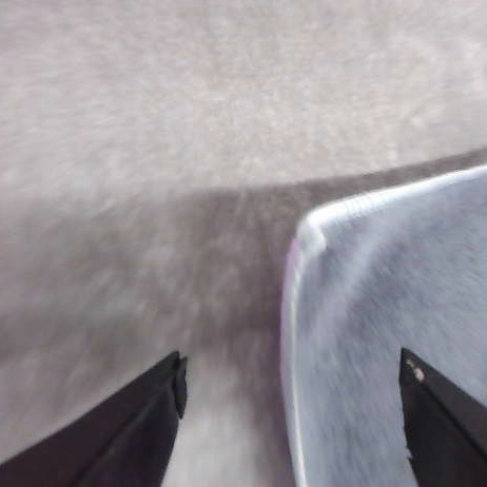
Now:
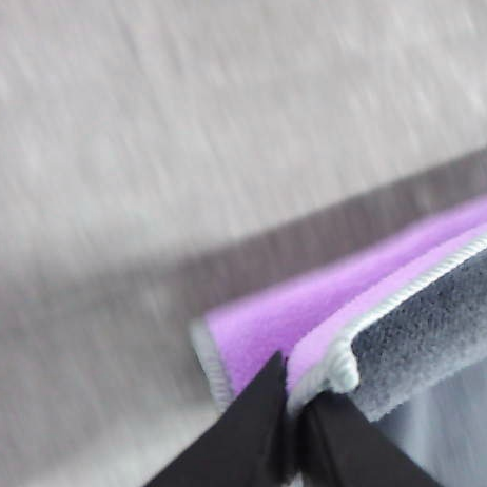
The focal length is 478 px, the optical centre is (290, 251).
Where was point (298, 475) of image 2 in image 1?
on the gripper
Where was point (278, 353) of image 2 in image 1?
on the gripper
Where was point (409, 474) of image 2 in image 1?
on the gripper
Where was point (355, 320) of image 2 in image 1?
moved
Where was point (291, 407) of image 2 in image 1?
on the gripper
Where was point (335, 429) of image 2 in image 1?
on the gripper
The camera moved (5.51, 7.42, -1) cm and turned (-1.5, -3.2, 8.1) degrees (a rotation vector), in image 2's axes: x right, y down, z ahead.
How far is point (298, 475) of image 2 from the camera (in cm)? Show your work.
In image 1: it moves with the camera, so can't triangulate
Depth by eye: about 11.0 cm
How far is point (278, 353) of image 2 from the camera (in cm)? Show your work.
In image 1: it moves with the camera, so can't triangulate
Depth by eye: about 12.3 cm
